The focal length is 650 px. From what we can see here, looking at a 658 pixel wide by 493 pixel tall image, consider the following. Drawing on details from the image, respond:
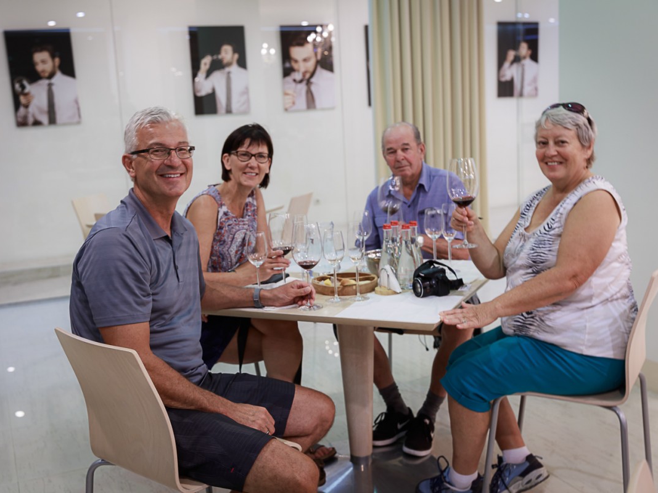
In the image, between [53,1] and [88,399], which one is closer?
[88,399]

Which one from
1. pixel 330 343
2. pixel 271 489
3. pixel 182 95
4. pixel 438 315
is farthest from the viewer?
pixel 182 95

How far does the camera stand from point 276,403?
6.81ft

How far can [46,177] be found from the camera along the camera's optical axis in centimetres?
501

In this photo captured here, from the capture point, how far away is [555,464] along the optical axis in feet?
8.72

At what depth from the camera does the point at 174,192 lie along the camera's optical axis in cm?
192

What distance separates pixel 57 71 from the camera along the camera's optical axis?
4921 millimetres

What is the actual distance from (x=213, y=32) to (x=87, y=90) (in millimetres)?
1077

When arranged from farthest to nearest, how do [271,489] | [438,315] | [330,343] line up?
[330,343]
[438,315]
[271,489]

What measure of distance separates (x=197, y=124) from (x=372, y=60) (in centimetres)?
150

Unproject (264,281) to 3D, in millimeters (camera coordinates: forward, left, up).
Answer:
(2568, 256, -138)

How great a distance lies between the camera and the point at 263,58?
5351 millimetres

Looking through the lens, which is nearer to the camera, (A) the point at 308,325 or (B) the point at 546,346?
(B) the point at 546,346

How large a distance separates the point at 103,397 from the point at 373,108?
4030 millimetres

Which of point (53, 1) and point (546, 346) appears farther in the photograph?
point (53, 1)

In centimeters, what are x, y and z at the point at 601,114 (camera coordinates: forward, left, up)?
(344, -144, 70)

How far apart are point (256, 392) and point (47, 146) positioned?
12.1 ft

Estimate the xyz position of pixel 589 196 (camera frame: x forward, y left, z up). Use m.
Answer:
(2.08, -0.84, 0.16)

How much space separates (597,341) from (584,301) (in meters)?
0.13

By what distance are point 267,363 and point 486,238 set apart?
1008 millimetres

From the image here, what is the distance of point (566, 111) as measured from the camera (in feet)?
7.16

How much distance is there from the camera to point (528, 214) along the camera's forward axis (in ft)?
7.82

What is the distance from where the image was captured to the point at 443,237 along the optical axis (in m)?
2.65
